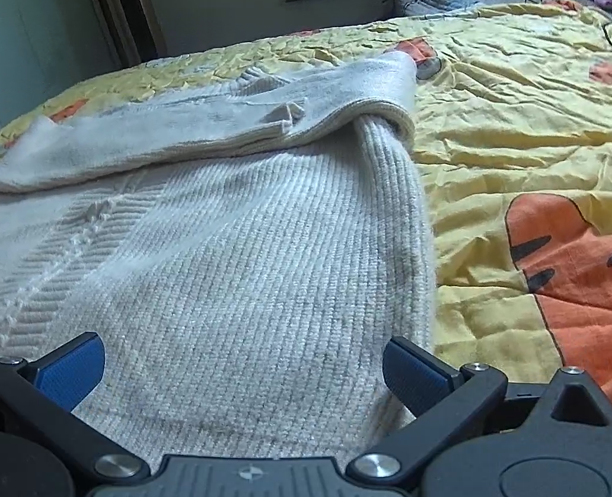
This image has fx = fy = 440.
Prompt: whether point column 98, row 142 is farther from the viewer than point column 418, row 292
Write 1 for yes and 0 for no.
Response: 1

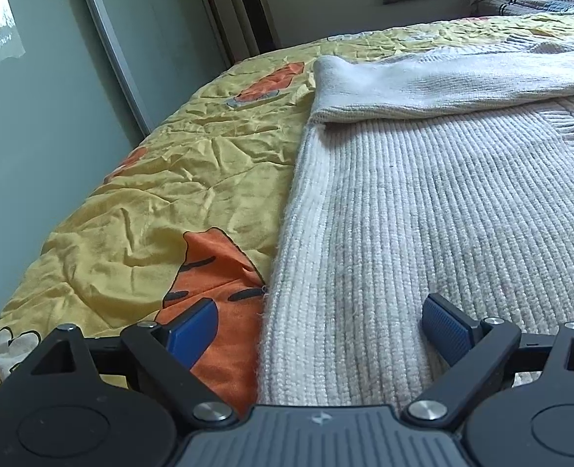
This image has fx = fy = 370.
Prompt: whether point column 323, row 182 is farther from the viewer than point column 40, row 33
Write 1 for yes and 0 for no.
Response: 0

